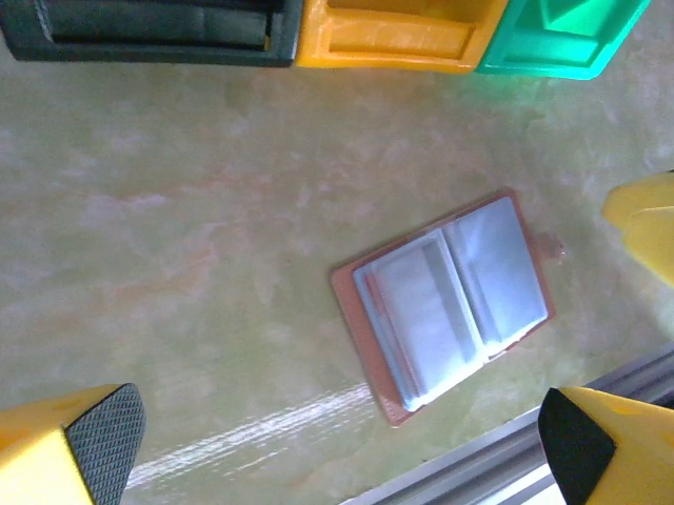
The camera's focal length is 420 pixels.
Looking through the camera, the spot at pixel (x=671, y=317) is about 0.383 metres away.
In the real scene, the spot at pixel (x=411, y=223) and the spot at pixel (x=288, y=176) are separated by 0.087 metres, point to point.
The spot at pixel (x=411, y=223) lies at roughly 0.271 metres from the camera.
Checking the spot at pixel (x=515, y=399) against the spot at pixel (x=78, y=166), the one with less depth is the spot at pixel (x=78, y=166).
